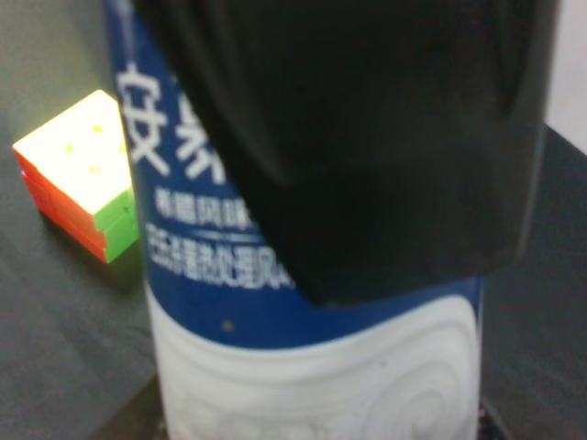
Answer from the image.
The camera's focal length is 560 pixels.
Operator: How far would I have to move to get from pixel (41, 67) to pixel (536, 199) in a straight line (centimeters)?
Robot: About 36.6 centimeters
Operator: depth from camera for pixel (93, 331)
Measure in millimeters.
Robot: About 297 millimeters
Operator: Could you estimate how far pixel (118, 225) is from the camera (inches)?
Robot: About 11.8 inches
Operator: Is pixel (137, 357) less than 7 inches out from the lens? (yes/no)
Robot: No
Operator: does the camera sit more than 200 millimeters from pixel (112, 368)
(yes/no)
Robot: Yes
